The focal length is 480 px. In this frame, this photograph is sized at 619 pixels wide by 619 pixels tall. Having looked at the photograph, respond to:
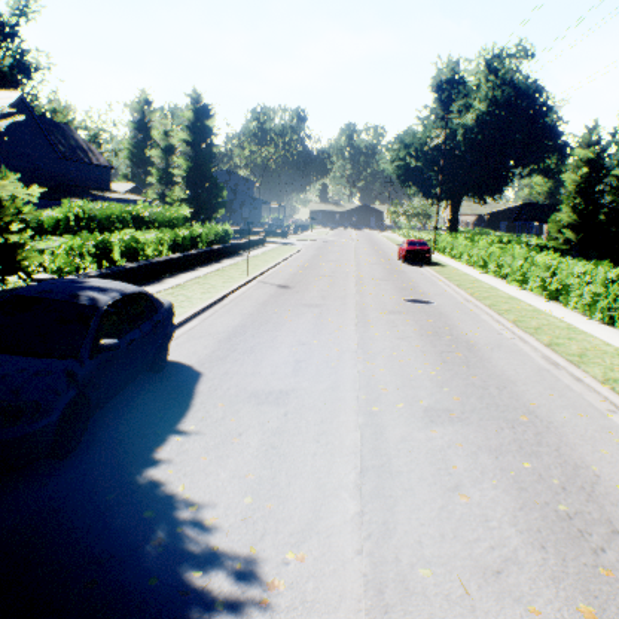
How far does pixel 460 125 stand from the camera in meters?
52.2

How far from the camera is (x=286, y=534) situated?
177 inches

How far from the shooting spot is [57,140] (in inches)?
1777

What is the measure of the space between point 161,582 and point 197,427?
2718mm

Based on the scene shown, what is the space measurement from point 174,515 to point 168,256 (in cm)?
1648

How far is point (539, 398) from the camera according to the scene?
337 inches

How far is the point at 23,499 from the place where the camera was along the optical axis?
4.70 metres

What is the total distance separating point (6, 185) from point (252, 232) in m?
45.4

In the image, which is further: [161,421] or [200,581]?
[161,421]

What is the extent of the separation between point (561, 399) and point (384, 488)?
190 inches

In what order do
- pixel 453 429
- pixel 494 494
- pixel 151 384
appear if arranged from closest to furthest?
1. pixel 494 494
2. pixel 453 429
3. pixel 151 384

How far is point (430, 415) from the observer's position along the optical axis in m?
7.42

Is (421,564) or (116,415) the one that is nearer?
(421,564)

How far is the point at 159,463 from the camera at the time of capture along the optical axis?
5.52m

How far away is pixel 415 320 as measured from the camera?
46.8ft

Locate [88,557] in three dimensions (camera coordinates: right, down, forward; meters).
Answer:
(-1.85, 2.05, 4.02)

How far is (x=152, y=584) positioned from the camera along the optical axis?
3.79 m

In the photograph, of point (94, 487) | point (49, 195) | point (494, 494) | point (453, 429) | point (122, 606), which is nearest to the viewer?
point (122, 606)

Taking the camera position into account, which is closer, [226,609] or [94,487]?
[226,609]

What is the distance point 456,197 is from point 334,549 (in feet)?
198

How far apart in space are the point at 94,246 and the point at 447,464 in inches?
538

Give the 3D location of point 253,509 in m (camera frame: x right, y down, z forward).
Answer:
(-0.56, 1.96, 4.82)

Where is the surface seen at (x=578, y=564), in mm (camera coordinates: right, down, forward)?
(2361, 2237, 4435)
